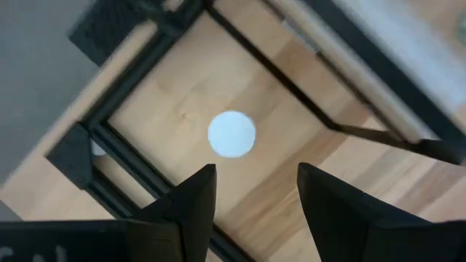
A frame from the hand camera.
I need to line up with the black frame rail at (70, 156). How far sideways? (Unit: centimeters) Count right as positive.
-20.3
What is the distance between the camera and the black frame rail at (70, 156)? (Unit: centimeters)
27.2
